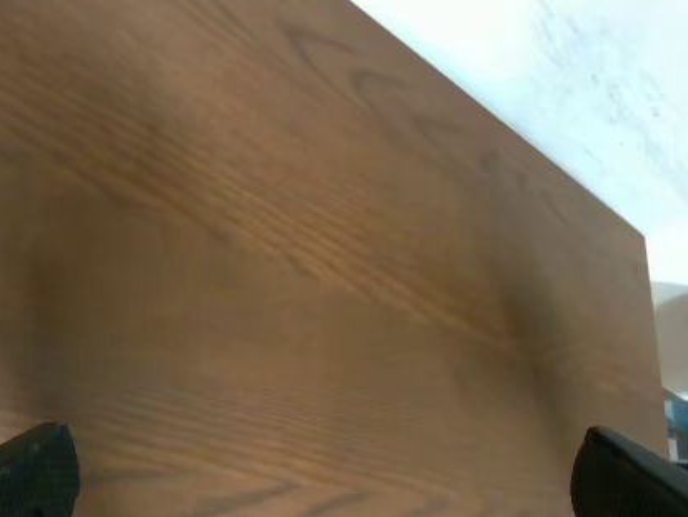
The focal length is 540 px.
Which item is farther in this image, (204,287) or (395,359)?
(395,359)

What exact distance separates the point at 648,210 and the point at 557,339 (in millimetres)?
410

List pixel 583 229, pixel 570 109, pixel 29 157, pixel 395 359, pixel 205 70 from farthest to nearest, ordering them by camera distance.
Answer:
pixel 583 229
pixel 570 109
pixel 395 359
pixel 205 70
pixel 29 157

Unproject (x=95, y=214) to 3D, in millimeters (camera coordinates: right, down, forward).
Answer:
(-180, -32, 383)

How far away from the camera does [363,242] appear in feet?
1.846

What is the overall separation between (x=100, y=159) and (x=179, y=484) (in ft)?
0.802

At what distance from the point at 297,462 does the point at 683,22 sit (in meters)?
0.662

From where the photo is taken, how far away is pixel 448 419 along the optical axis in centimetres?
59.2

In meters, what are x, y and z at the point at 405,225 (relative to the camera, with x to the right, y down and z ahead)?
(0.068, -0.037, 0.614)

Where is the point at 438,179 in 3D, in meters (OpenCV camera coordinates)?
(0.117, -0.098, 0.677)

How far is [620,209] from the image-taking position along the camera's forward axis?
1.029m

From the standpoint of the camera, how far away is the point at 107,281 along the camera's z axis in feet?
1.241

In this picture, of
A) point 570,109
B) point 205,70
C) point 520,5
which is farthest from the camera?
point 570,109

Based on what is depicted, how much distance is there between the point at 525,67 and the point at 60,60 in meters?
0.580

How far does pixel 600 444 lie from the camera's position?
8.9cm

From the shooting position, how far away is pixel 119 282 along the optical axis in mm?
384

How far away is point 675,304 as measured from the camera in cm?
130.6

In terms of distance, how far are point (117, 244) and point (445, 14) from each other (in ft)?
1.625

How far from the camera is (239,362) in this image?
436 mm

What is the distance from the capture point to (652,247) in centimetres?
114.7

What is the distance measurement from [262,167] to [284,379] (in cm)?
19.1

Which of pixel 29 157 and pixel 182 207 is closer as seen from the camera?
pixel 29 157
